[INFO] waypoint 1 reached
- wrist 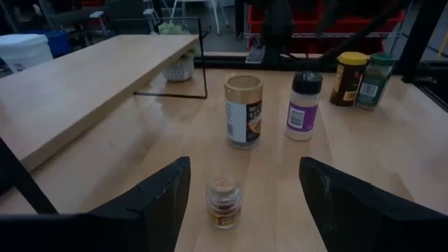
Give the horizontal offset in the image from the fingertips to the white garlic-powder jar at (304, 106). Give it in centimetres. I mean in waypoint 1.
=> 11.3 cm right
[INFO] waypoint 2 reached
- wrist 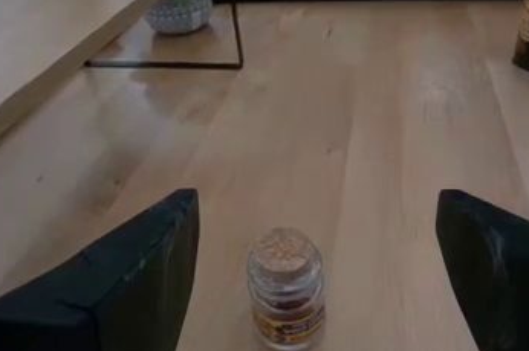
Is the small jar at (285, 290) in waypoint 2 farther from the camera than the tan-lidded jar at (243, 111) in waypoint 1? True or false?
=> false
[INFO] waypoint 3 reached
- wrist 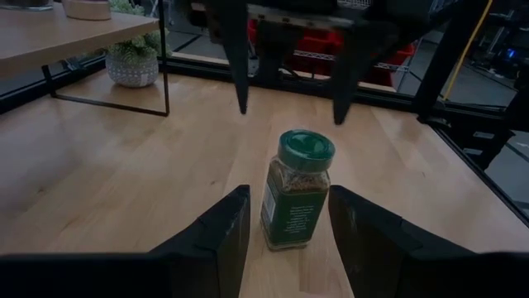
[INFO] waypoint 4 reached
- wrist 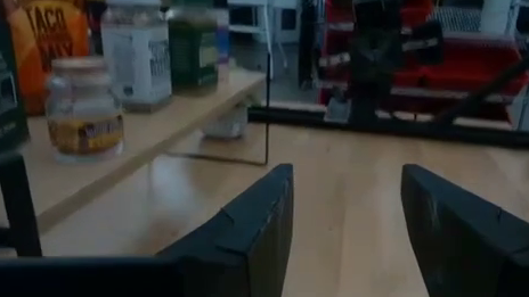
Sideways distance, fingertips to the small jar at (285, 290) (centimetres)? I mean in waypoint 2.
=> 0.6 cm left
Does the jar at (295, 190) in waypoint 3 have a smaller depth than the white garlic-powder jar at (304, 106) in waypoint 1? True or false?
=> true
